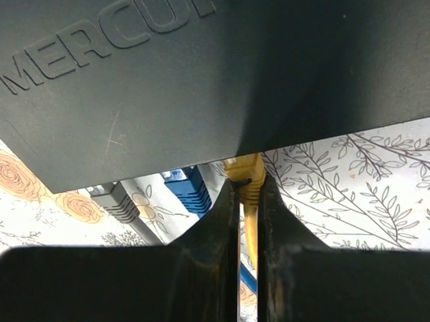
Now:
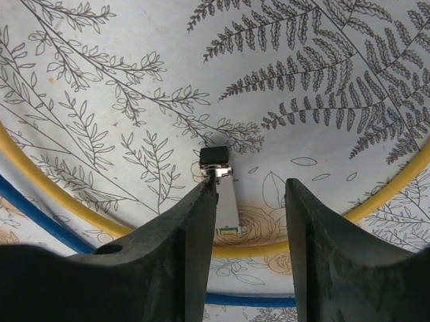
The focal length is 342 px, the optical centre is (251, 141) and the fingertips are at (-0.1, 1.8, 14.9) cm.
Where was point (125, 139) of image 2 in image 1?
out of view
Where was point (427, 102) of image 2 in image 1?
out of view
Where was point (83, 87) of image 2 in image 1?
[385, 175]
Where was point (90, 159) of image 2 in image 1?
[392, 236]
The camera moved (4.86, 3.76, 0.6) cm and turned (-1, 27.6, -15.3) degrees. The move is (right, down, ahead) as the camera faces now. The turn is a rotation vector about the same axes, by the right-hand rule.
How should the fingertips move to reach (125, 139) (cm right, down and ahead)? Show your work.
Match in image 1: out of view, so can't triangulate
Depth by eye ≈ 15.3 cm
Right of the camera = (x - centre x) × depth / focal length = (125 - 251) × 15.3 / 342 = -5.6 cm
Down from the camera = (y - centre y) × depth / focal length = (139 - 141) × 15.3 / 342 = -0.1 cm
From the fingertips = (right, down, depth) - fingertips = (-5.6, -0.1, 15.3) - (-0.1, 1.8, 14.9) = (-5.5, -1.9, 0.4) cm
If I closed now, would that point be between the fingertips? no
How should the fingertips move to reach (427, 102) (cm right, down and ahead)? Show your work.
Match in image 1: out of view, so can't triangulate
Depth by eye ≈ 14.4 cm
Right of the camera = (x - centre x) × depth / focal length = (427 - 251) × 14.4 / 342 = 7.4 cm
Down from the camera = (y - centre y) × depth / focal length = (102 - 141) × 14.4 / 342 = -1.6 cm
From the fingertips = (right, down, depth) - fingertips = (7.4, -1.6, 14.4) - (-0.1, 1.8, 14.9) = (7.5, -3.4, -0.5) cm
If I closed now, would that point be between the fingertips? no
